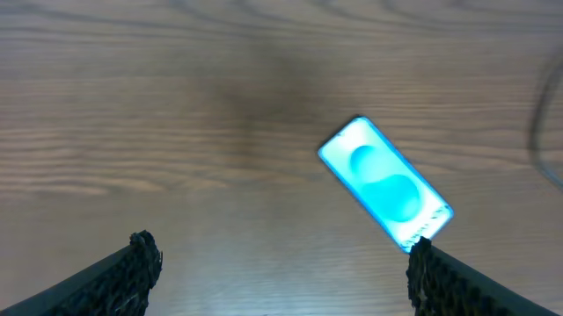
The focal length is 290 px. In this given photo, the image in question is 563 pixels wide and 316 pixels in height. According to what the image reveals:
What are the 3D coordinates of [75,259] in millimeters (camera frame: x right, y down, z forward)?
(-221, 107, 300)

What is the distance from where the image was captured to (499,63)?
386 millimetres

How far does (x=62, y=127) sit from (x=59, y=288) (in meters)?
0.347

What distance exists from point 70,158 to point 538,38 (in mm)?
632

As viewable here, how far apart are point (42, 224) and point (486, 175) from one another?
515 millimetres

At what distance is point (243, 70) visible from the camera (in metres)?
0.363

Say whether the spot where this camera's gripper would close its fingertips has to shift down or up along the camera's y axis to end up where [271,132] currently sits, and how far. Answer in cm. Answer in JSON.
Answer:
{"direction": "up", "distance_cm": 6.6}

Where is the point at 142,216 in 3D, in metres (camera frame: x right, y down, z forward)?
(-0.157, 0.064, 0.314)

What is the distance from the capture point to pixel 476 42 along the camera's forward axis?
1.288 feet

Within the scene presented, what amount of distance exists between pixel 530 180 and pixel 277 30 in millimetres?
372

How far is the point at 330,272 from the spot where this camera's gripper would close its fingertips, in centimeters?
24.1

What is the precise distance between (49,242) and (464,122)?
19.85 inches

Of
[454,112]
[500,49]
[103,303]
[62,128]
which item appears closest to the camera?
[103,303]

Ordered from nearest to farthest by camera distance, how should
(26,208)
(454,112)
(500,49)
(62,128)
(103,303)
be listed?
(103,303) → (26,208) → (62,128) → (454,112) → (500,49)

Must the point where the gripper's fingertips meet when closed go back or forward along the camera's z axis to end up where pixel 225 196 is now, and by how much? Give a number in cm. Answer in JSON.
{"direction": "forward", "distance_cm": 23.0}

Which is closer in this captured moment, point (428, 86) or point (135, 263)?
point (135, 263)

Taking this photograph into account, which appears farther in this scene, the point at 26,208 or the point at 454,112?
the point at 454,112

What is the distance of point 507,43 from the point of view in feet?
1.295

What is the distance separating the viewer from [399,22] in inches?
15.47

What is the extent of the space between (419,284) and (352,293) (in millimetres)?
239

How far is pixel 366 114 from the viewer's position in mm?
358

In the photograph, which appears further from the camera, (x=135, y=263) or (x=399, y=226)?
(x=399, y=226)

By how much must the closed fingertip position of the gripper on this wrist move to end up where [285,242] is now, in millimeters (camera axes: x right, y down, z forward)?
(3, 60, 222)

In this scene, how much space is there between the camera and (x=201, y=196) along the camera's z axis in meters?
0.323

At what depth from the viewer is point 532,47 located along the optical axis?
0.395 meters

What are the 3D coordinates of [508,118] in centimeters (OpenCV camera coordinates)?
(29.3, -5.2, 36.8)

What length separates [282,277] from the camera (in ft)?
1.011
